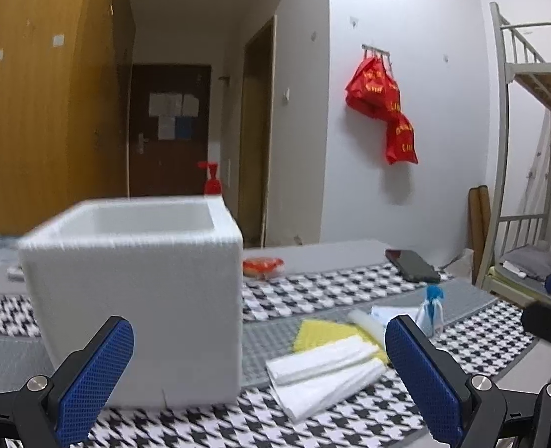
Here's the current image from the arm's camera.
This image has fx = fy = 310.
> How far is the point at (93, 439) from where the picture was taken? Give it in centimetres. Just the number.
17.3
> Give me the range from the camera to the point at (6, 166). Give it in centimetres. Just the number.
103.3
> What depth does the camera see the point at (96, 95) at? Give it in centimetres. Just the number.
160.6
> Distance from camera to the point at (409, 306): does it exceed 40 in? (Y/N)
N
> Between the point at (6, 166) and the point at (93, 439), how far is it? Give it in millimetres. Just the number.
1507
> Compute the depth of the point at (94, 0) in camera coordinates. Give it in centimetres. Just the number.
112.2
